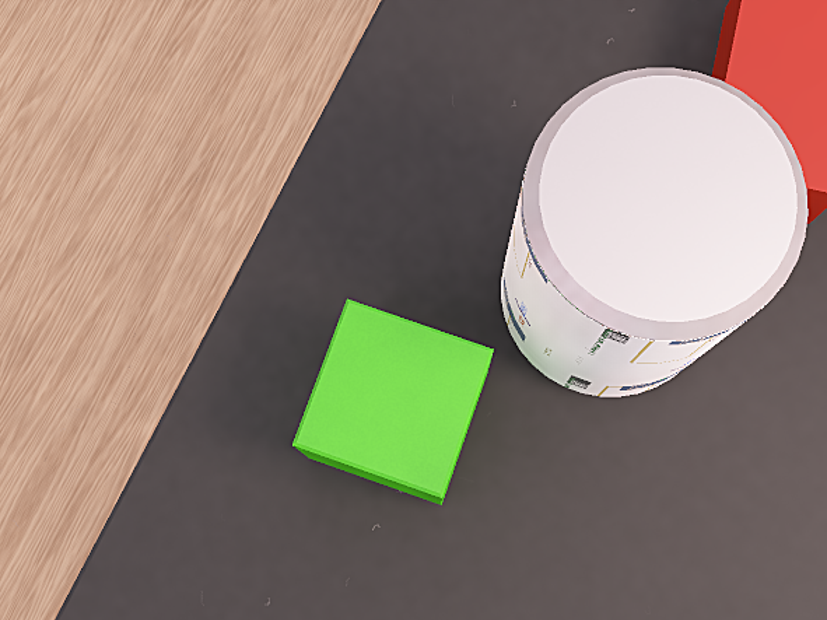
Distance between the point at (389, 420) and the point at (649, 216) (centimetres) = 10
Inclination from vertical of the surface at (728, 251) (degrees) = 90
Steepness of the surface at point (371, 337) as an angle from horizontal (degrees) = 0
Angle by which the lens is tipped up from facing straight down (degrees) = 12
